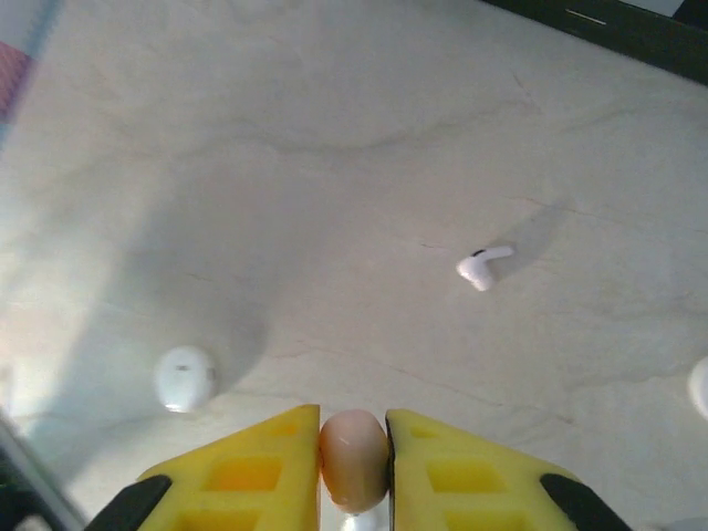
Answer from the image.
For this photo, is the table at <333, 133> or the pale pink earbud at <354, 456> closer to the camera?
the pale pink earbud
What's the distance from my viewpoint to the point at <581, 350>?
approximately 23.5 centimeters
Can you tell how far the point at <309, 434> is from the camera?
approximately 7.7 centimeters
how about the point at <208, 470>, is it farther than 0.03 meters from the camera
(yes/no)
yes
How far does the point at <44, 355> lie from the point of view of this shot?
approximately 41.5 centimeters
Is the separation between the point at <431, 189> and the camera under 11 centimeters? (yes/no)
no
